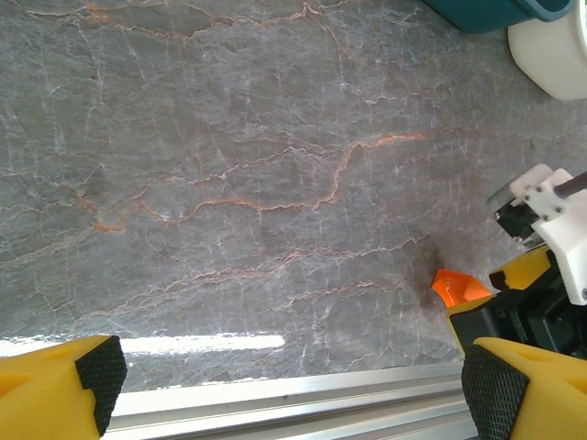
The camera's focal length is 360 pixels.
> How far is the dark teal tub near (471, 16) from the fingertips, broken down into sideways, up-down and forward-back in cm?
Right: 13.6 cm, then up: 9.4 cm, then forward: 25.0 cm.
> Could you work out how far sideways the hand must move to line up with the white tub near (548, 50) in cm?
Right: 22.4 cm.
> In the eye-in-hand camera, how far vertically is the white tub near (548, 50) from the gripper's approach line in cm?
Up: 7.0 cm.
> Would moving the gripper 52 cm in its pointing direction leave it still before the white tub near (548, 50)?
No.
